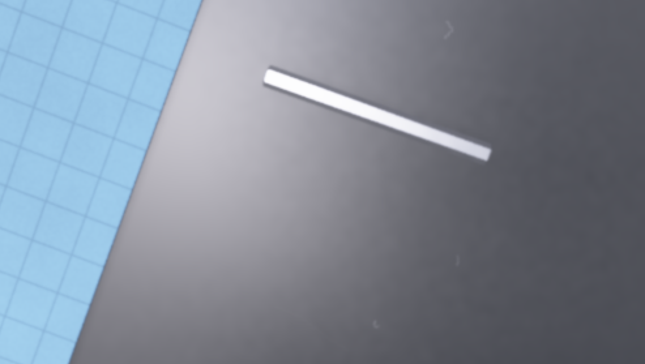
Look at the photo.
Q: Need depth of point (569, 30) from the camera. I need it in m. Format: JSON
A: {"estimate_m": 0.199}
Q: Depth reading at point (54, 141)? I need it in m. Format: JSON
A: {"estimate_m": 0.200}
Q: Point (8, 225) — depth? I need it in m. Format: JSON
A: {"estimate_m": 0.202}
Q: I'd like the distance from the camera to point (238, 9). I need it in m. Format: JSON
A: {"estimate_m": 0.199}
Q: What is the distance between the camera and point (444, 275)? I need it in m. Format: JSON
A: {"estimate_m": 0.205}
